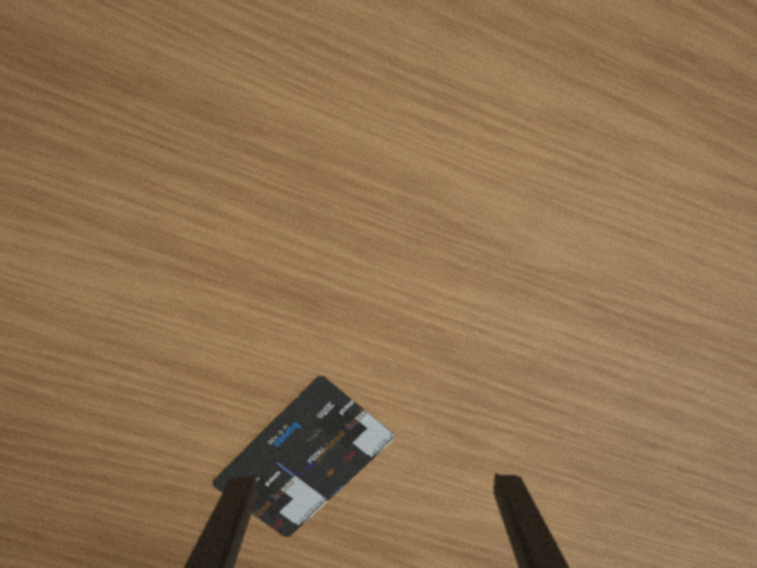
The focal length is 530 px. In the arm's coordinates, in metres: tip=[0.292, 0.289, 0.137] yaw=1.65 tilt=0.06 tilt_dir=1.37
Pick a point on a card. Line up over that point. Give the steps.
Card: at (306, 454)
Where the gripper would land: (360, 321)
Offset right in the image ≈ -0.029 m
Offset up in the image ≈ -0.073 m
Image right, in the arm's axes = (cos(yaw), sin(yaw)) = (cos(1.65), sin(1.65)) = (-0.079, 0.997)
Image up, in the arm's axes = (-sin(yaw), cos(yaw)) = (-0.997, -0.079)
Move = offset right * image right + offset up * image up = -0.029 * (-0.079, 0.997) + (-0.073) * (-0.997, -0.079) = (0.075, -0.023) m
Goal = tip + move = (0.292, 0.289) + (0.075, -0.023) = (0.367, 0.266) m
Distance to move = sqrt(0.075^2 + (-0.023)^2) = 0.078 m
Lined up to begin with (within 0.02 m)? 0.078 >= 0.02, so no
